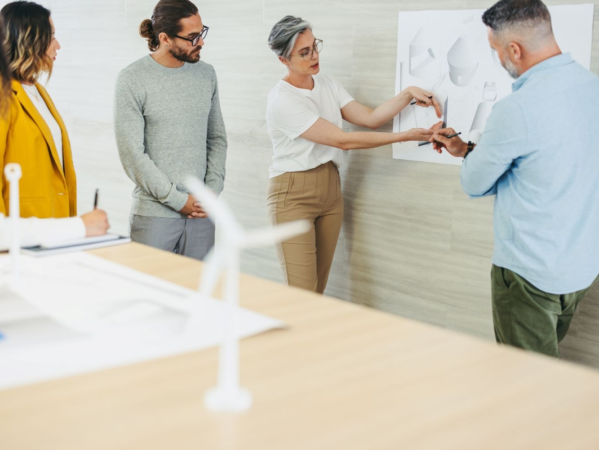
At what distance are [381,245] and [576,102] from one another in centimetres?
150

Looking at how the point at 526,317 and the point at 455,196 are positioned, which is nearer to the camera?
the point at 526,317

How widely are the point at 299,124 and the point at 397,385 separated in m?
2.14

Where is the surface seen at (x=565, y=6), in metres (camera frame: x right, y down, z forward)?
(1.04, -0.85, 2.63)

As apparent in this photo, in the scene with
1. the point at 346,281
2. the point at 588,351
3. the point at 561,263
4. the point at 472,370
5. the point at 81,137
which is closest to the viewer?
the point at 472,370

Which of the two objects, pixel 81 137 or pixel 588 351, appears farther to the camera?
pixel 81 137

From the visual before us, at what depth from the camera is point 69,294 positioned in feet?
4.68

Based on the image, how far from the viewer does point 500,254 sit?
92.0 inches

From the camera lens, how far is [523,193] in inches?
87.2

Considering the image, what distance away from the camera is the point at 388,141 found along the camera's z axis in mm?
3019

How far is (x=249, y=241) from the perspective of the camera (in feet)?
2.91

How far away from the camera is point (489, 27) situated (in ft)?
7.52

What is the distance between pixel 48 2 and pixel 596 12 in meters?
4.30

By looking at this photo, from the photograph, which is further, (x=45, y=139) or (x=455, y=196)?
(x=455, y=196)

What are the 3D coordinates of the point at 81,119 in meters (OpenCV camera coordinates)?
(-1.70, -0.82, 5.26)

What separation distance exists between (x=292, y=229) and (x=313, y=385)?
0.28 meters

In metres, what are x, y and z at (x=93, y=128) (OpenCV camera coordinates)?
(-1.57, -0.73, 5.16)

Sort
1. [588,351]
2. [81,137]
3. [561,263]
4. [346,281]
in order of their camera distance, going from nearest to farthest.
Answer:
[561,263], [588,351], [346,281], [81,137]

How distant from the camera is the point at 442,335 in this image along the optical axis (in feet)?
4.21

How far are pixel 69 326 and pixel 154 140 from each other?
184cm

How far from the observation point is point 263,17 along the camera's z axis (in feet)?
12.4

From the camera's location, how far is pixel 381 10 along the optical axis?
3.24 metres

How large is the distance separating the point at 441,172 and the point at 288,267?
867 millimetres
